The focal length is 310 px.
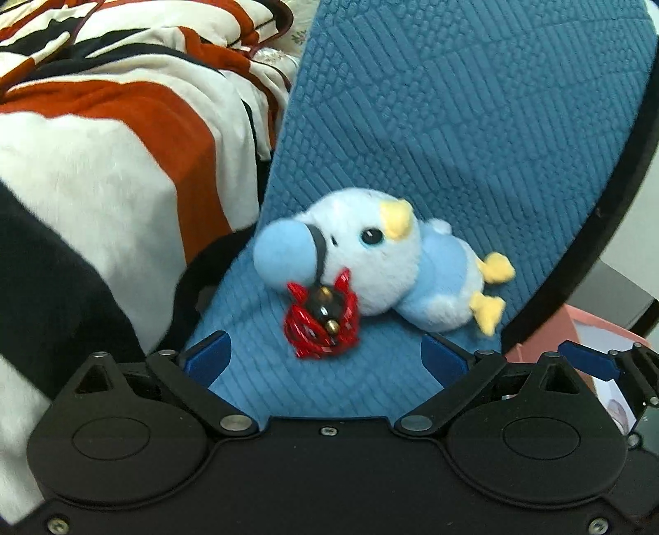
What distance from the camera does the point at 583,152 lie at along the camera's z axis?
23.5cm

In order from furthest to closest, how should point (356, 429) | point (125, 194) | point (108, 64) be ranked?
point (108, 64) → point (125, 194) → point (356, 429)

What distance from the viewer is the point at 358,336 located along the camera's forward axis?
335 millimetres

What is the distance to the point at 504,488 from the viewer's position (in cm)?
3.5

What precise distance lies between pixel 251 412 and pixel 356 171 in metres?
0.262

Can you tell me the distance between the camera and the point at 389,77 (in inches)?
10.15

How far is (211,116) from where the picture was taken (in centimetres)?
30.6

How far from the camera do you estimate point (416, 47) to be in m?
0.235

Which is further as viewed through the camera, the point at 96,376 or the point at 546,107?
the point at 546,107

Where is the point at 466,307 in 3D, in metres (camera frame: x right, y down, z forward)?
(0.149, 0.057, 0.306)

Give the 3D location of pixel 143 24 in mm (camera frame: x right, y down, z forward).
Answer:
(-324, -406, 356)

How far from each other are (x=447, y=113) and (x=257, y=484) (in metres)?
0.313

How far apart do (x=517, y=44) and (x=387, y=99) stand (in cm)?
15.3

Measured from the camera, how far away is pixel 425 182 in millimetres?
319

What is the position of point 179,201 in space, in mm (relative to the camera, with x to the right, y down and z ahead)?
(-136, -49, 260)

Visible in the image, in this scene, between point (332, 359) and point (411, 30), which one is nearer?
point (411, 30)

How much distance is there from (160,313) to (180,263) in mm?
66

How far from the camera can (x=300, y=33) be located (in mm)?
670

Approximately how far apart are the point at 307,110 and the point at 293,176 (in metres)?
0.075

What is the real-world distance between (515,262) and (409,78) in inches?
9.77

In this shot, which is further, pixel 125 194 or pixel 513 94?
pixel 513 94

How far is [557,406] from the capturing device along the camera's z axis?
53 millimetres

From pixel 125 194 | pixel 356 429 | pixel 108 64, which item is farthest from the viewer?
pixel 108 64
